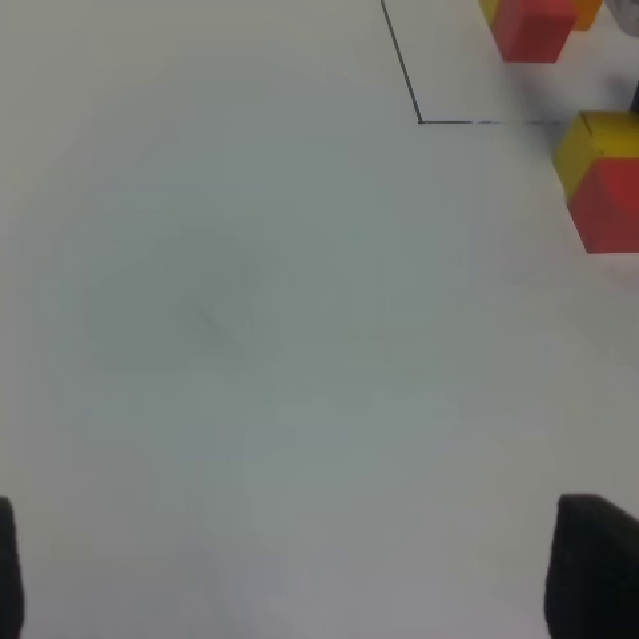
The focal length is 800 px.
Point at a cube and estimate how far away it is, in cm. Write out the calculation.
Location: (626, 205)
Endpoints: (625, 159), (625, 252)
Span in the image = 252 - 159 = 93 px
Real span ~ 5.3 cm
Depth = focal length * real span / span in the image = 800 * 5.3 / 93 = 45.6 cm
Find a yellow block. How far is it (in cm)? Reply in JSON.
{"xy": [599, 133], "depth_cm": 47.4}
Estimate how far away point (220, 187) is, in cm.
47.4
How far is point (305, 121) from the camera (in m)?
0.51
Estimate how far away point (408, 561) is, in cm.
35.8
